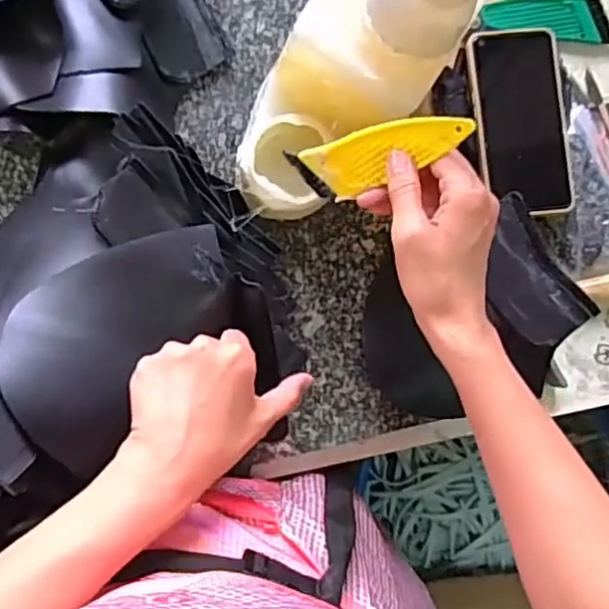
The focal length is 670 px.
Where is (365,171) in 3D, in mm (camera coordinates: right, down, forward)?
(42, -92, 463)

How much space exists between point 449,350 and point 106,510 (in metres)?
0.229

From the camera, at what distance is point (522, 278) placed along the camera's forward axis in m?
0.561

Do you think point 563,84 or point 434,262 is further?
point 563,84

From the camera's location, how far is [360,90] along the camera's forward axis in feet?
1.558

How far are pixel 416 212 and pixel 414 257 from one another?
0.029 meters

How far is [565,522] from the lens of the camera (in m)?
0.387

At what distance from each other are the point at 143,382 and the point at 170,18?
0.294m

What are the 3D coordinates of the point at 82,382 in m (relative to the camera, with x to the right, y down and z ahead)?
(-0.154, 0.054, 0.456)

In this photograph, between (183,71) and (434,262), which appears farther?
(183,71)

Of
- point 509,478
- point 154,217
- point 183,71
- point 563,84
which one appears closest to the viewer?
point 509,478

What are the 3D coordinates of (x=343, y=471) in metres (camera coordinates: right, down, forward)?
(0.034, 0.144, 0.580)

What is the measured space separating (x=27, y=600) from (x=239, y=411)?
0.514ft

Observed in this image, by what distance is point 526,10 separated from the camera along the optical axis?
611 mm

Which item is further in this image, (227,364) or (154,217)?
(154,217)

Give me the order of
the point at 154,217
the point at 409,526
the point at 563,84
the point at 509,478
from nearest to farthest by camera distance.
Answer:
the point at 509,478
the point at 154,217
the point at 563,84
the point at 409,526

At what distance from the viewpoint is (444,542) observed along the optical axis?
1147 millimetres

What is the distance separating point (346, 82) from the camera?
47.5 centimetres

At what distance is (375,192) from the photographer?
1.513 ft

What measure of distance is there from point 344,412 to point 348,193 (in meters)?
0.193

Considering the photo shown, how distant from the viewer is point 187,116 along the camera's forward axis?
1.809ft

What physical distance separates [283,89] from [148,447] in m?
0.284

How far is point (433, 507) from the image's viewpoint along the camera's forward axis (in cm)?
115.7
